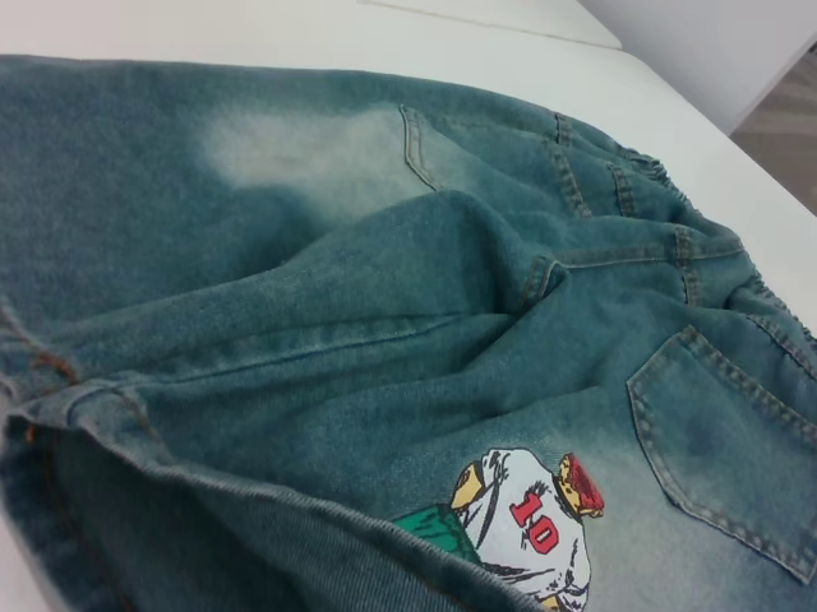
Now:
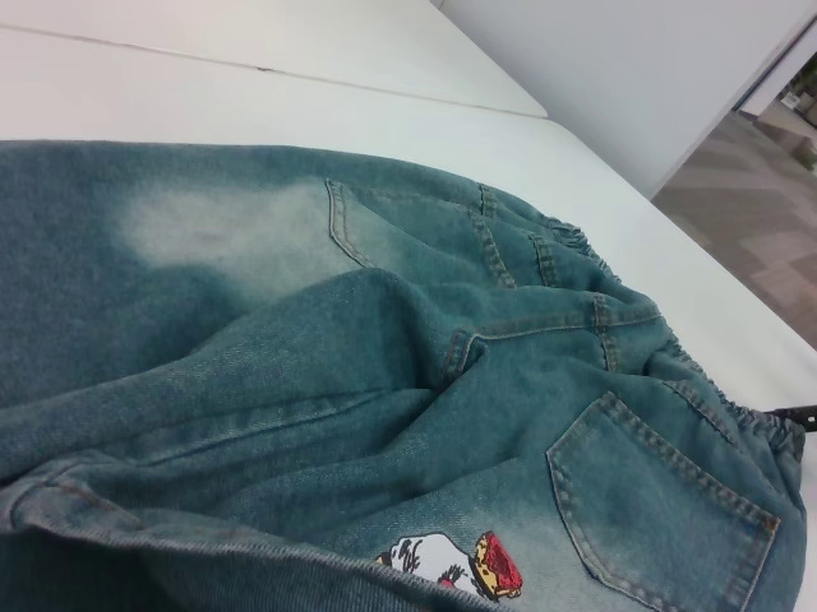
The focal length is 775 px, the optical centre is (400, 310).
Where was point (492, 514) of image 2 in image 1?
[571, 439]
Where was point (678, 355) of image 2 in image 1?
[761, 291]
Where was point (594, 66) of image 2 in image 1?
out of view
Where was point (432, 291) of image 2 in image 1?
[509, 218]
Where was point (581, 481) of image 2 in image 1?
[661, 412]
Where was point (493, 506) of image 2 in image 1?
[572, 432]
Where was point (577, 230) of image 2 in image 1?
[656, 162]
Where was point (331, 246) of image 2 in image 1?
[406, 172]
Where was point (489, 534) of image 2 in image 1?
[571, 456]
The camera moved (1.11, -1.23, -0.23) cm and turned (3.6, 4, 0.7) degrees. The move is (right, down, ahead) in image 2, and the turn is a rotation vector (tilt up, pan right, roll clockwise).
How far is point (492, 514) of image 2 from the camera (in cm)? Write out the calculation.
In image 1: (571, 439)
Lens distortion: small
Without the rotation = (571, 439) rotated by (-3.6, -4, -0.7) degrees = (519, 486)
Disparity in y = 486 − 514 = -28 px
Pixels from centre = 486 − 310 = 176 px
Depth = (focal length × move down − pixels from centre × move ahead) / disparity = (775 × (-1.23) − 176 × (-0.23)) / (-28) = (-953.25 − (-40.48)) / (-28) = -912.77 / (-28) = 32.6 cm
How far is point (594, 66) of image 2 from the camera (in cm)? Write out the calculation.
In image 1: out of view, so can't triangulate
Depth ≈ 95.9 cm
